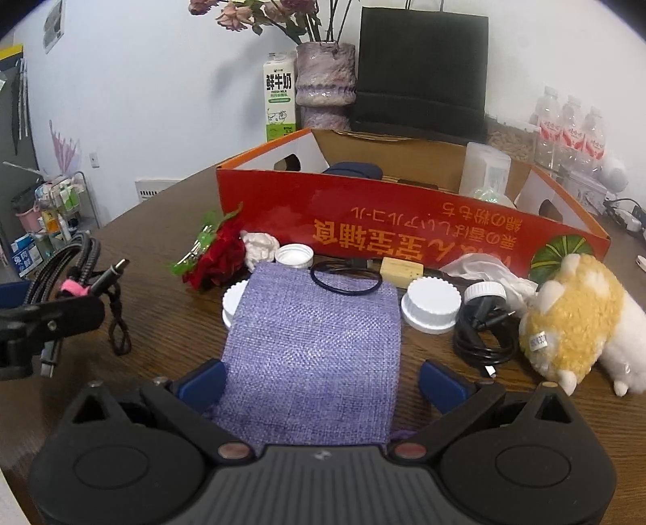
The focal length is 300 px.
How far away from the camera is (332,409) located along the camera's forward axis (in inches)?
5.38

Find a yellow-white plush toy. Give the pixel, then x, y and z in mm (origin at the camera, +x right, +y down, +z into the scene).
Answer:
(573, 319), at (136, 15, 122)

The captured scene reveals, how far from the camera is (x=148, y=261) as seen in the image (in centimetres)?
25.7

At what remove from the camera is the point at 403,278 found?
212 mm

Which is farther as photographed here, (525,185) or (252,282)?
(525,185)

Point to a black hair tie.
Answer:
(345,280)

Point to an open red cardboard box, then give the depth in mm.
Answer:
(363, 218), 216 mm

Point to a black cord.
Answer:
(483, 335)

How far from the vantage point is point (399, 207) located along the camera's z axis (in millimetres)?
201

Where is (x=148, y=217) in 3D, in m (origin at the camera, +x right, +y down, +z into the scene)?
(-0.234, -0.099, 0.343)

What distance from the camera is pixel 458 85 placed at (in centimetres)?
42.4

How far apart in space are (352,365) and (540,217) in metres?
0.16

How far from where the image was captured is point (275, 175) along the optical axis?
21.4cm

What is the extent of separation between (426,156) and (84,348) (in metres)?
0.45

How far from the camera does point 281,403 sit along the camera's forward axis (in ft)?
0.46

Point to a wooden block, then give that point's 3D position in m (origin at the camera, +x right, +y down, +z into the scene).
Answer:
(402,268), at (0.058, -0.017, 0.219)

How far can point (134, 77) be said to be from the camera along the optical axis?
760mm

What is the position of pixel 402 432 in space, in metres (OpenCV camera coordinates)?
(0.037, 0.067, 0.129)

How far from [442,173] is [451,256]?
0.23 metres

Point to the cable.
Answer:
(69, 274)

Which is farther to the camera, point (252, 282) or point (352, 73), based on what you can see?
point (352, 73)

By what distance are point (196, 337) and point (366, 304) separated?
0.11 metres

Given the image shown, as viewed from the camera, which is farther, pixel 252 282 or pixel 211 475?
pixel 252 282
